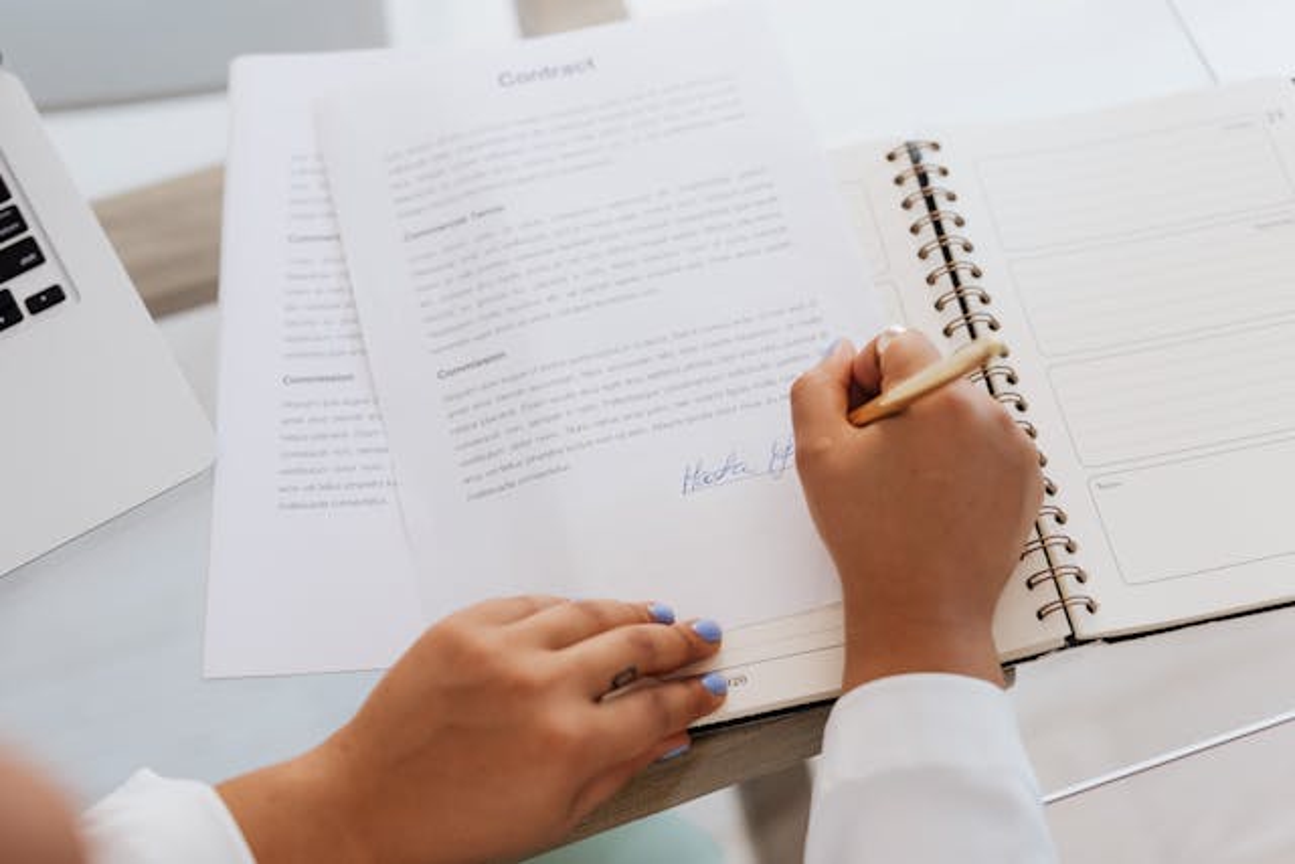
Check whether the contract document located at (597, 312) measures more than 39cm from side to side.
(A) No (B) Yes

A

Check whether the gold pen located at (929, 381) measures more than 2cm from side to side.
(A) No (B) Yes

A

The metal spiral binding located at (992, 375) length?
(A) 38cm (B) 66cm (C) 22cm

C

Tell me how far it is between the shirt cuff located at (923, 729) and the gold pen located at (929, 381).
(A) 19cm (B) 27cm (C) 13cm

C

